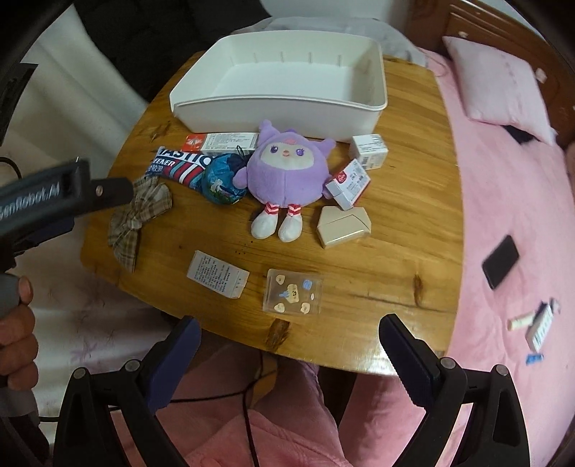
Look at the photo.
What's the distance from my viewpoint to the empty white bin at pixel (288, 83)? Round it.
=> around 32 cm
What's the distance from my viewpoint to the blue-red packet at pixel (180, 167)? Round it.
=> around 27 cm
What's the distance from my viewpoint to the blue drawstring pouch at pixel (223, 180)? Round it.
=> around 25 cm
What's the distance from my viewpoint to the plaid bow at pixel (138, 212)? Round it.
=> around 27 cm
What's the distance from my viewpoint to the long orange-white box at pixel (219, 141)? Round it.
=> around 27 cm
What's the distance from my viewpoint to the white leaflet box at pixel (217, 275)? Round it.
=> around 27 cm
